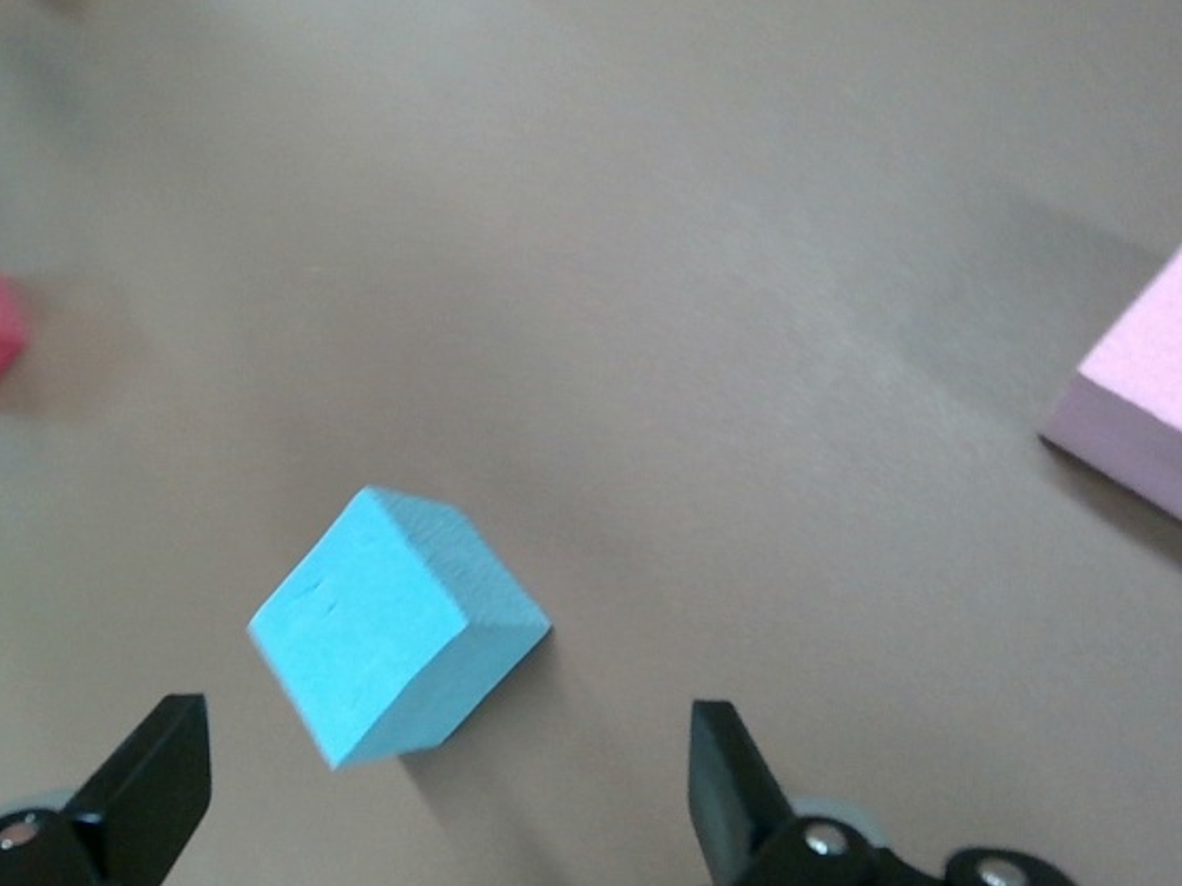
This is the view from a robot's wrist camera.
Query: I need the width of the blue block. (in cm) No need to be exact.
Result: Somewhere near 8 cm.
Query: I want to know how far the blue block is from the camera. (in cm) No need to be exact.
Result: About 24 cm from the camera.
